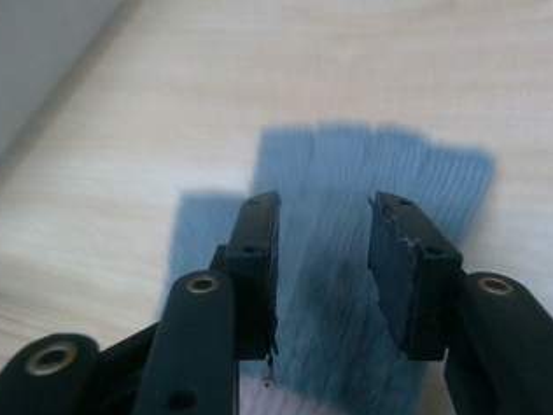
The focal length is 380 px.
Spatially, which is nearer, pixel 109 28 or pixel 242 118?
pixel 242 118

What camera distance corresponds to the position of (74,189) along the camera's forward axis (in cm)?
19.0

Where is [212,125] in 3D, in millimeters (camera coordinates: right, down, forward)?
(-31, -40, 188)

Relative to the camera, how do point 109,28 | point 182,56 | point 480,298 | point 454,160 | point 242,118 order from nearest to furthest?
point 480,298 < point 454,160 < point 242,118 < point 182,56 < point 109,28

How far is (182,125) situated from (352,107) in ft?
0.279

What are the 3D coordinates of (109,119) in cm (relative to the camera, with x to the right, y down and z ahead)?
(-9.2, -4.8, 21.3)

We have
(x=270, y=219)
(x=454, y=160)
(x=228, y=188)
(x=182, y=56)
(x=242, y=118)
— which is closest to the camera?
(x=270, y=219)

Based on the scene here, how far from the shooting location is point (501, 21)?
174 mm

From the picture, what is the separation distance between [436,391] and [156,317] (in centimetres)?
9.2

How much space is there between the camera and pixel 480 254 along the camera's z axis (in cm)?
12.0

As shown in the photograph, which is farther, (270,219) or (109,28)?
(109,28)

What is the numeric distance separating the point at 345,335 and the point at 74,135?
7.53 inches

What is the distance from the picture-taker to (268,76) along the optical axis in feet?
0.647

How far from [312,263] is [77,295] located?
0.349 ft

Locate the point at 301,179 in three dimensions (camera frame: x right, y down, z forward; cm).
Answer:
(0.9, -0.9, 12.6)

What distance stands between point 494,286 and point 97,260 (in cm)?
14.9

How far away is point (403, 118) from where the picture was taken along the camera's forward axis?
15.9cm

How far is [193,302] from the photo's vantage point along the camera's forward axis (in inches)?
2.52

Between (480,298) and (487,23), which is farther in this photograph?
(487,23)

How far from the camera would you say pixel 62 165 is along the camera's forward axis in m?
0.203

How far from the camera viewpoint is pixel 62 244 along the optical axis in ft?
0.566

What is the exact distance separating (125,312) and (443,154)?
127 mm

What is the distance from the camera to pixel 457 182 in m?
0.116
